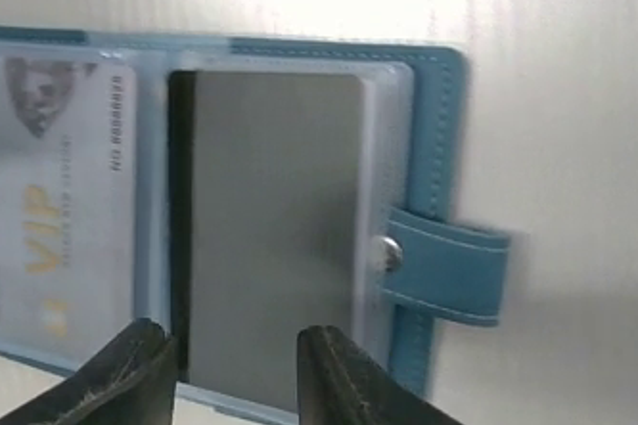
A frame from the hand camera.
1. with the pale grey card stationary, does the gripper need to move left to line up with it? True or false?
False
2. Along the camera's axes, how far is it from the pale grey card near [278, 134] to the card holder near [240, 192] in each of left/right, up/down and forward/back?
Left 0.4 inches, down 0.5 inches, forward 0.3 inches
